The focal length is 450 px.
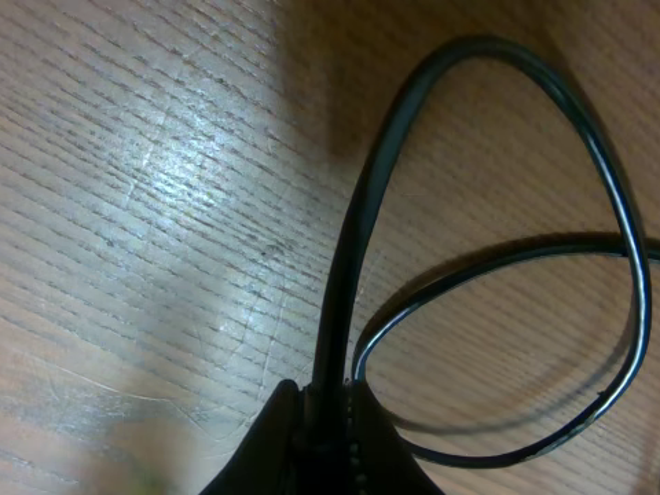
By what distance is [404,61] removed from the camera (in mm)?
108

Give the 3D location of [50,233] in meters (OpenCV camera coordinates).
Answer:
(-0.082, -0.004, 0.129)

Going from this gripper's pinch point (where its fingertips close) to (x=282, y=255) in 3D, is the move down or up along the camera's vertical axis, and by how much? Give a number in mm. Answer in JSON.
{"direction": "up", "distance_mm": 31}

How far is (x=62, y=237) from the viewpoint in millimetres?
130

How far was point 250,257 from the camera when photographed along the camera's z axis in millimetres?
136

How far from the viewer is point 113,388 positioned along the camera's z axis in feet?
0.534

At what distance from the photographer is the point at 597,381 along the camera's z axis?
0.168 meters

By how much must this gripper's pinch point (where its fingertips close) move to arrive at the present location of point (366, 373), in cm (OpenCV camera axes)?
(1.6, 1.2, 6.7)

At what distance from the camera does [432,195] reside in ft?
0.417

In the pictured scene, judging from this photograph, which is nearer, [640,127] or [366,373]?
[640,127]

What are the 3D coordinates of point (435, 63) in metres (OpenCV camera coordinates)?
(0.025, -0.044, 0.108)

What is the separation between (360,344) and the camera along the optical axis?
152mm

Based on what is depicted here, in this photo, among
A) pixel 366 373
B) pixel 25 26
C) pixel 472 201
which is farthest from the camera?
pixel 366 373

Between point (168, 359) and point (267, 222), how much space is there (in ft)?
0.218

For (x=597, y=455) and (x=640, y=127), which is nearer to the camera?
(x=640, y=127)

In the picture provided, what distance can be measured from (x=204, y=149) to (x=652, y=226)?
0.435 feet

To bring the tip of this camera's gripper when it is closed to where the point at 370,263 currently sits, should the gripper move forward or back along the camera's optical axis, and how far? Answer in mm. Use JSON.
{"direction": "forward", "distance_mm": 43}

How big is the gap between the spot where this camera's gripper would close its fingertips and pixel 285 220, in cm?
5.5

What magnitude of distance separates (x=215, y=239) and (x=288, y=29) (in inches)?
2.42

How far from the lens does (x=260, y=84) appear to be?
0.361ft

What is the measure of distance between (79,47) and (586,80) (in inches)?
4.89

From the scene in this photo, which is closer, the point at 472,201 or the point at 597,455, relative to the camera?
the point at 472,201

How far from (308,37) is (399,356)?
107 millimetres

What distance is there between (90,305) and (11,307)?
0.026 meters

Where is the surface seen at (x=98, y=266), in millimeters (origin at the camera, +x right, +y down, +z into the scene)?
(-71, 6, 136)

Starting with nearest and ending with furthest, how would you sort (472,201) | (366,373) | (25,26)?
1. (25,26)
2. (472,201)
3. (366,373)

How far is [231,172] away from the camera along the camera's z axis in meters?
0.121
